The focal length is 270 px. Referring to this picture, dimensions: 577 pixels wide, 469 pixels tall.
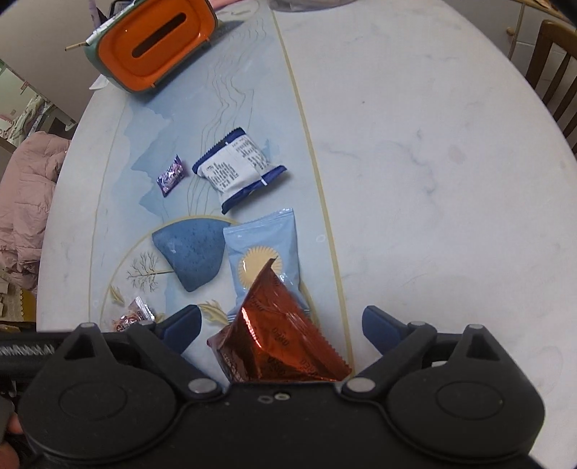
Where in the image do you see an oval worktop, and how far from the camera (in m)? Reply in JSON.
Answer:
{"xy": [433, 180], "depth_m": 0.197}

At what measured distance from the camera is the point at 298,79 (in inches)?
10.58

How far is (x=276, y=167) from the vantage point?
0.227m

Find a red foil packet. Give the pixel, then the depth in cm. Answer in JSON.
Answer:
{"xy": [278, 339], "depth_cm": 12.6}

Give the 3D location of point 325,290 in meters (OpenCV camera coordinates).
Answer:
(0.031, 0.033, 0.198)

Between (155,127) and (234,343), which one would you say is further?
(155,127)

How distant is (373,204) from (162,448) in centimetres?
20.8

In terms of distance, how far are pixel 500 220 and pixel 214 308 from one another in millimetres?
257

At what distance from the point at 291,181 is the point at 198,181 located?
100 mm

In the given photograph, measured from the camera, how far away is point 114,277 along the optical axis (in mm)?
262

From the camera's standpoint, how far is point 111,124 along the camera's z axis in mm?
365

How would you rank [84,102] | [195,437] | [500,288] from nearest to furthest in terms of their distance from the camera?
1. [195,437]
2. [500,288]
3. [84,102]

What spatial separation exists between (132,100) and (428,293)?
513 mm

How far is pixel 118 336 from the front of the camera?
77 mm

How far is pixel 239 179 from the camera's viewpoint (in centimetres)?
22.2

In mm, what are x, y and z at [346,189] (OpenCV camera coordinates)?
(52, -47, 216)

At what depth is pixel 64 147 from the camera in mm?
668

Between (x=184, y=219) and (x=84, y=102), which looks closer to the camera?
(x=184, y=219)

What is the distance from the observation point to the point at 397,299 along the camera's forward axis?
0.182 metres

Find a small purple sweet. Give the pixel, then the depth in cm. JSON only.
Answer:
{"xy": [171, 177], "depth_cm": 26.1}

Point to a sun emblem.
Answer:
(263, 256)
